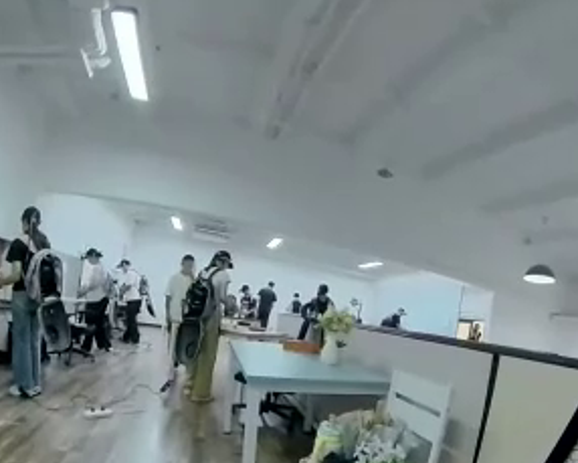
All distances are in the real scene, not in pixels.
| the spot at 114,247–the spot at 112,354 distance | 5 ft |
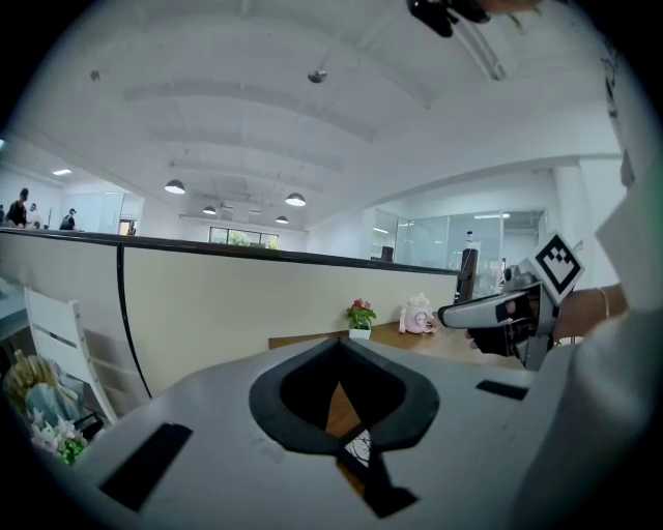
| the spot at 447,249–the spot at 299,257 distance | 13 ft |
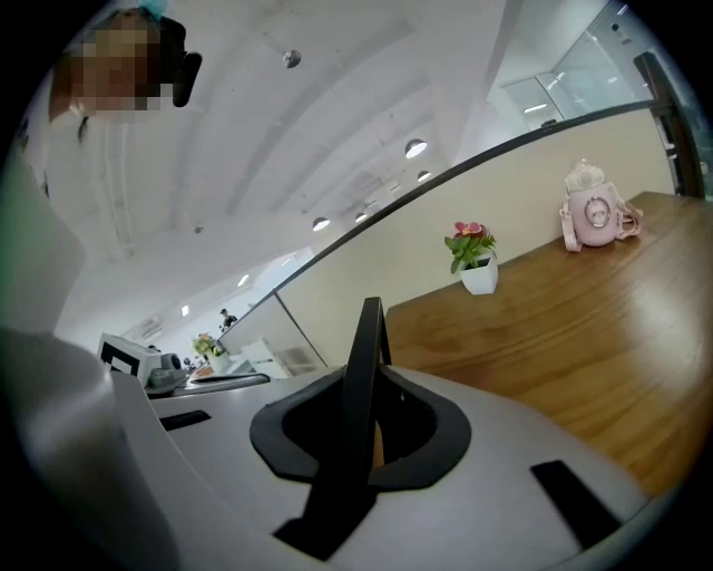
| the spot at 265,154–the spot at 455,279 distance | 13 ft |
